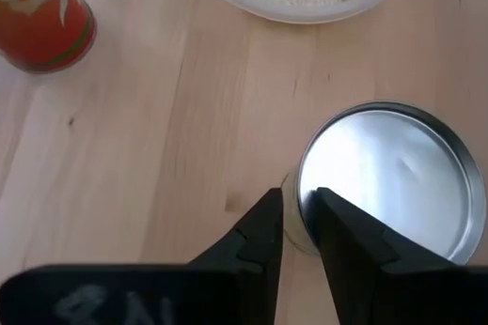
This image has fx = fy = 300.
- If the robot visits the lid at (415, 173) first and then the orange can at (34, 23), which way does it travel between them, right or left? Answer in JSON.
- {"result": "left"}
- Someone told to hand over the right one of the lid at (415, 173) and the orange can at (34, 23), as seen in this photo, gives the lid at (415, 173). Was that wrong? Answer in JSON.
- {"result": "no"}
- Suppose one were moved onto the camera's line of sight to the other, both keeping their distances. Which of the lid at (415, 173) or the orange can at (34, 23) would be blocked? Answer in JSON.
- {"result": "the orange can"}
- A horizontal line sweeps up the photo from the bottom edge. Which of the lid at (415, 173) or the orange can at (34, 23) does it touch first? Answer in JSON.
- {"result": "the lid"}
